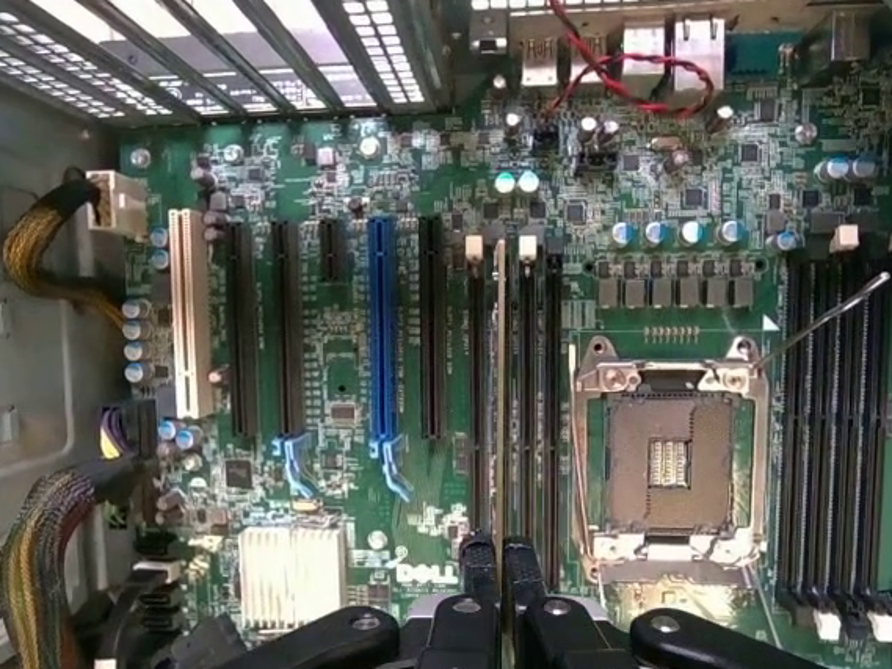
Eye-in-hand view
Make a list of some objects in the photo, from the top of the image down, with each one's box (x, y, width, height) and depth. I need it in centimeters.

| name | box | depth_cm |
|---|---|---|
| multicolored cable bundle | [3, 179, 121, 148] | 19.9 |
| white expansion slot | [169, 210, 46, 208] | 25.3 |
| black memory slot | [419, 216, 28, 224] | 24.8 |
| blue expansion slot | [367, 216, 44, 285] | 25.2 |
| black memory slot | [318, 218, 30, 66] | 25.2 |
| black memory slot | [271, 221, 35, 216] | 24.9 |
| black memory slot | [226, 224, 33, 213] | 25.6 |
| black memory slot | [539, 254, 24, 335] | 25.5 |
| black memory slot | [514, 260, 25, 281] | 24.6 |
| black memory slot | [831, 260, 37, 343] | 24.0 |
| black memory slot | [469, 262, 20, 268] | 24.9 |
| black memory slot | [776, 262, 34, 352] | 24.3 |
| black memory slot | [856, 265, 36, 332] | 23.3 |
| black memory slot | [806, 265, 33, 340] | 23.7 |

